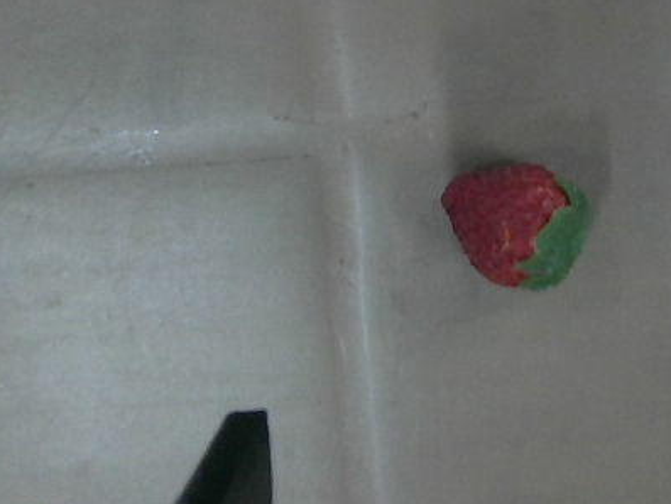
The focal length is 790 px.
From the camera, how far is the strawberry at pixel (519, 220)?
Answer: Close to 18.0 centimeters.
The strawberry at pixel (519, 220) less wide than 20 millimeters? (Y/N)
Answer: N
